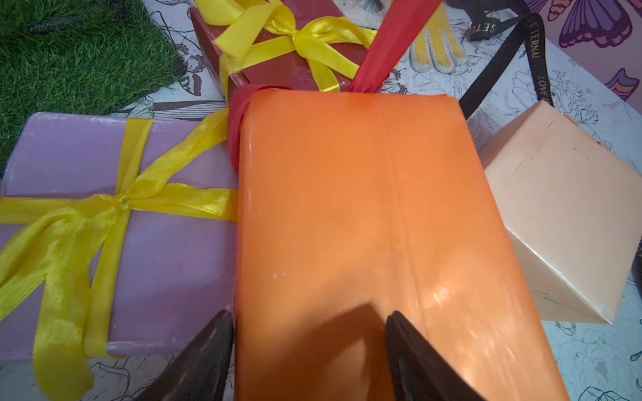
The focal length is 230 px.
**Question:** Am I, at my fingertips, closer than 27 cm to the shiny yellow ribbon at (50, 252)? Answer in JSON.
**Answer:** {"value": true}

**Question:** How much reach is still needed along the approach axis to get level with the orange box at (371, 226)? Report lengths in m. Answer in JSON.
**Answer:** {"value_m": 0.025}

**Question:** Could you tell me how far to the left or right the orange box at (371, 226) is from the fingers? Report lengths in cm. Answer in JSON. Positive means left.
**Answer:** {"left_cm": -2.8}

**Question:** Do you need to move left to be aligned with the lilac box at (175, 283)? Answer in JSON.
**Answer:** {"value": true}

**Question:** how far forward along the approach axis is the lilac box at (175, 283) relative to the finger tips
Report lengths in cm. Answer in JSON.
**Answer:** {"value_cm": 2.4}

